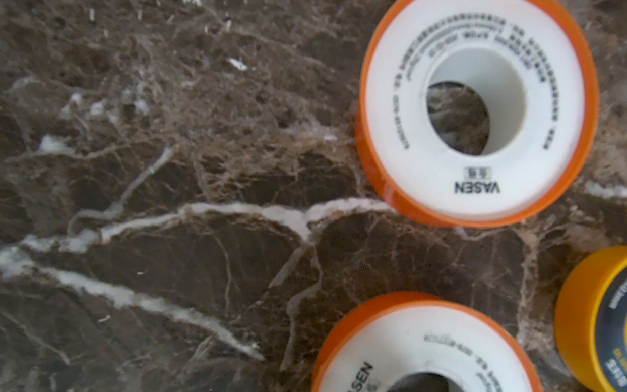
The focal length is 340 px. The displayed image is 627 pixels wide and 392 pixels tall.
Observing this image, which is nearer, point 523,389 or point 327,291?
point 523,389

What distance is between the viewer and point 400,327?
95mm

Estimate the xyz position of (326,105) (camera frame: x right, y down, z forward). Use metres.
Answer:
(0.005, -0.030, 0.127)

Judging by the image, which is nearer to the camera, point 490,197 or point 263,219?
point 490,197

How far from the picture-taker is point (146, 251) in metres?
0.123

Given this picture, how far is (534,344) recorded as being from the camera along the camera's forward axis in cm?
11.5

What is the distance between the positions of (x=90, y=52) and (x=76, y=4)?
0.016 meters

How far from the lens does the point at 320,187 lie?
124mm

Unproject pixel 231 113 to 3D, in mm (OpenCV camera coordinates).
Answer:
(-29, -26, 127)

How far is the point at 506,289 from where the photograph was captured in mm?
117

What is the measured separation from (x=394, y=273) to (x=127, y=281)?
3.72 inches

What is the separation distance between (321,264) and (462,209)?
2.01 inches

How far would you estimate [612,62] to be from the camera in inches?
4.94

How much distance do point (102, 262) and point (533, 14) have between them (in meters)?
0.160

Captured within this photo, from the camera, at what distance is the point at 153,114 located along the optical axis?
12.8 cm

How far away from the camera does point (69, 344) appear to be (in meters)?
0.121

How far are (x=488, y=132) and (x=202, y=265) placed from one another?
113 mm

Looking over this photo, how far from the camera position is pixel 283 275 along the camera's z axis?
0.396 feet

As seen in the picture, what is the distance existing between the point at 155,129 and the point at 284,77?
0.159 feet

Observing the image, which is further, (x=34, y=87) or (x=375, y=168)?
(x=34, y=87)

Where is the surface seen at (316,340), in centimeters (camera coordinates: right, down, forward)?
(0.1, 4.9, 11.8)
